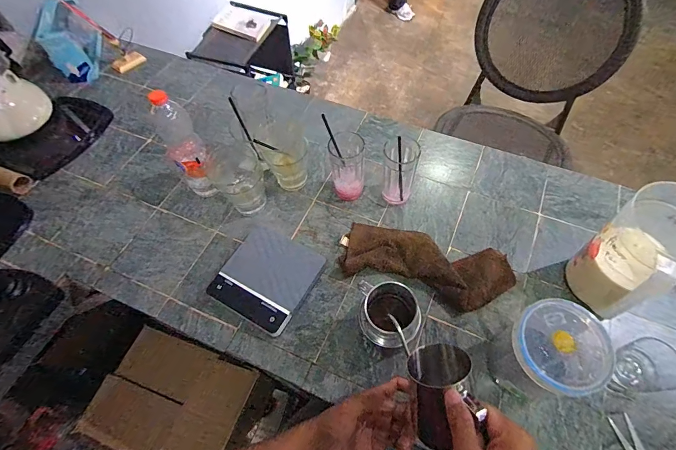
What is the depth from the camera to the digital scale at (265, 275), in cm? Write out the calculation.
Edges: (290, 238), (240, 315)
Actual size across the line of sight ≈ 16.6 cm
Size in pixels = √((290 - 240)² + (315 - 238)²) = 92 px
Focal length ≈ 350 px
Distance = focal length · actual size / size in pixels = 350 · 16.6 / 92 = 63.2 cm
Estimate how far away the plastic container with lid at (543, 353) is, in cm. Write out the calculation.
Edges: (489, 352), (614, 352)
Actual size across the line of sight ≈ 18.1 cm
Size in pixels = 614 - 489 = 125 px
Distance = focal length · actual size / size in pixels = 350 · 18.1 / 125 = 50.7 cm
